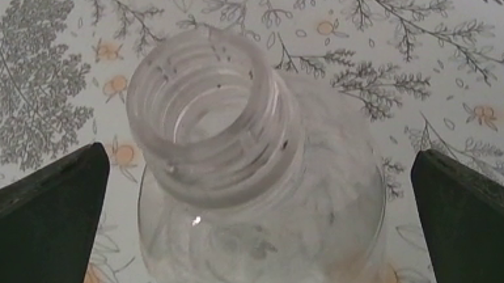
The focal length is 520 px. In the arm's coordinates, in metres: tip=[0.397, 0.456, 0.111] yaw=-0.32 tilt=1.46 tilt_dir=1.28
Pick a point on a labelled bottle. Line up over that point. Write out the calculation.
Labelled bottle: pixel (231, 194)
Where the gripper would land: (307, 256)
Offset right in the picture ≈ 0.004 m
Offset up in the picture ≈ -0.029 m, after correcting for the viewing angle (in raw pixels, the point is above the landing spot)
Picture right, in the arm's axes = (cos(yaw), sin(yaw)) = (cos(-0.32), sin(-0.32)) = (0.949, -0.315)
Picture up, in the arm's axes = (-sin(yaw), cos(yaw)) = (0.315, 0.949)
Move = offset right × picture right + offset up × picture up = 0.004 × (0.949, -0.315) + (-0.029) × (0.315, 0.949) = (-0.005, -0.029) m
New position = tip + move = (0.397, 0.456) + (-0.005, -0.029) = (0.392, 0.427) m
Length of the move = √((-0.005)² + (-0.029)²) = 0.029 m
Lined up to begin with (within 0.02 m)? 0.029 ≥ 0.02, so no
